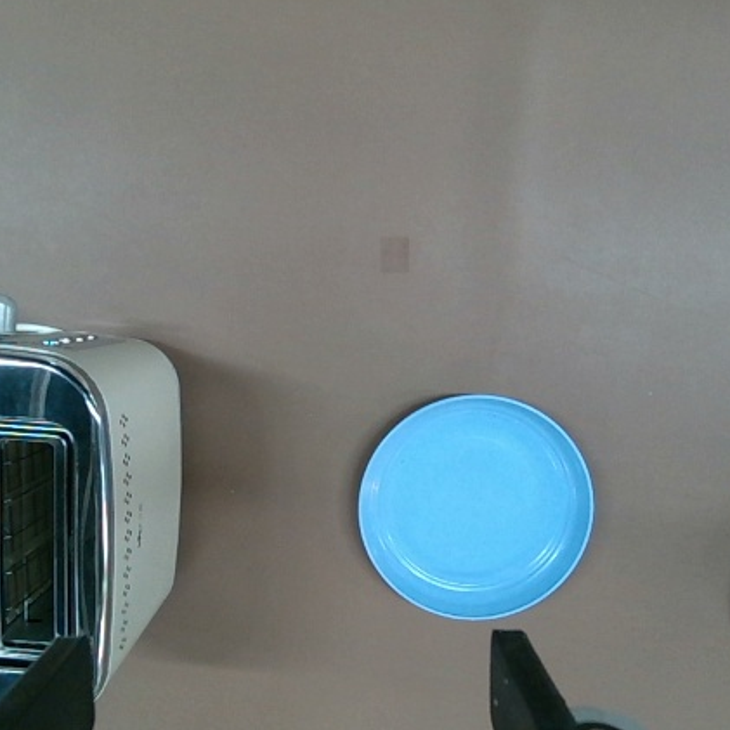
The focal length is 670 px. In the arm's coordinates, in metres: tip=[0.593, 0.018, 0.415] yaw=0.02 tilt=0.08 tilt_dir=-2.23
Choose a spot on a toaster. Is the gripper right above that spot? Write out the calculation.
Toaster: at (61, 418)
Spot straight below the gripper: (352, 387)
Offset right in the image: about -0.172 m
Offset up in the image: about 0.009 m, after correcting for the viewing angle (in raw pixels, the point is below the landing spot)
Image right, in the arm's axes = (cos(yaw), sin(yaw)) = (cos(0.02), sin(0.02)) = (1.000, 0.020)
Image up, in the arm's axes = (-sin(yaw), cos(yaw)) = (-0.020, 1.000)
Move = offset right * image right + offset up * image up = -0.172 * (1.000, 0.020) + 0.009 * (-0.020, 1.000) = (-0.172, 0.006) m
Target = tip + move = (0.593, 0.018) + (-0.172, 0.006) = (0.421, 0.024) m
Length of the move = sqrt((-0.172)^2 + 0.006^2) = 0.172 m
Lined up (within 0.02 m)? 0.172 >= 0.02, so no
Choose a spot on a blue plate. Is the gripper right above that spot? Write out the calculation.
Blue plate: at (477, 500)
Spot straight below the gripper: (352, 387)
Offset right in the image: about 0.108 m
Offset up in the image: about -0.100 m
Image right, in the arm's axes = (cos(yaw), sin(yaw)) = (cos(0.02), sin(0.02)) = (1.000, 0.020)
Image up, in the arm's axes = (-sin(yaw), cos(yaw)) = (-0.020, 1.000)
Move = offset right * image right + offset up * image up = 0.108 * (1.000, 0.020) + (-0.100) * (-0.020, 1.000) = (0.110, -0.098) m
Target = tip + move = (0.593, 0.018) + (0.110, -0.098) = (0.703, -0.080) m
Length of the move = sqrt(0.110^2 + (-0.098)^2) = 0.147 m
Lined up (within 0.02 m)? 0.147 >= 0.02, so no
